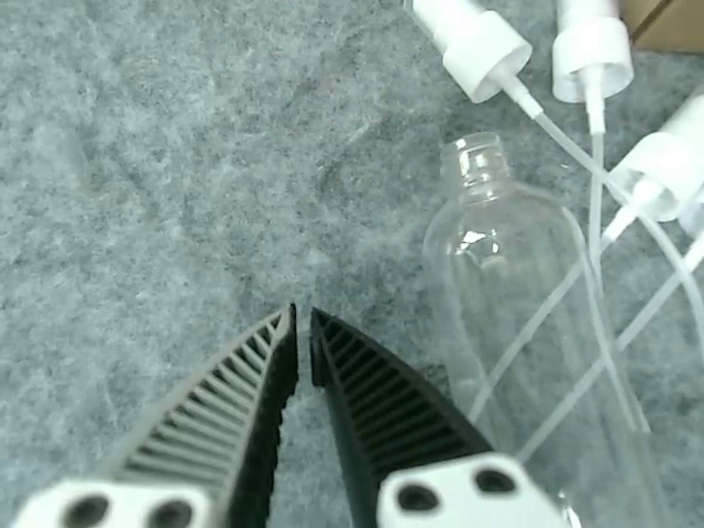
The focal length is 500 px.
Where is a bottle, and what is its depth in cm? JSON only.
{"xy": [502, 246], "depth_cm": 14.5}
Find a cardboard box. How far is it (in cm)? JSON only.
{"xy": [661, 24], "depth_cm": 15.3}
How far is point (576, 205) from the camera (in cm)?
15.4
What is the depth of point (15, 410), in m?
0.146
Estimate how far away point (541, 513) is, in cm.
6.9
